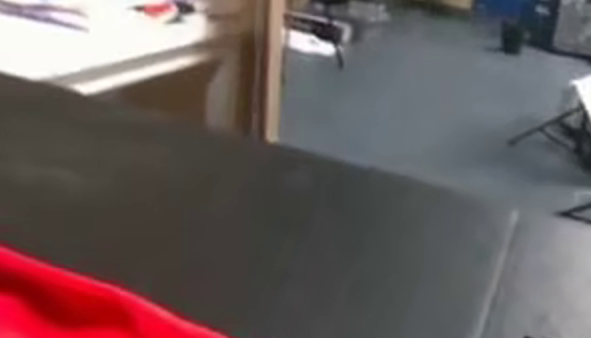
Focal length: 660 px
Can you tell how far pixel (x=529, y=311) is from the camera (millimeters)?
366 millimeters from the camera.
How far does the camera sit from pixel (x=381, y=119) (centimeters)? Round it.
340 centimeters from the camera.
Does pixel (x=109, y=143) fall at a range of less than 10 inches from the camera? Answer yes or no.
no
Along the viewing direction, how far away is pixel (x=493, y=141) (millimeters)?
The depth is 3257 millimeters.
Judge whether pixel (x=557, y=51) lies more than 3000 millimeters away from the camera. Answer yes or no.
yes
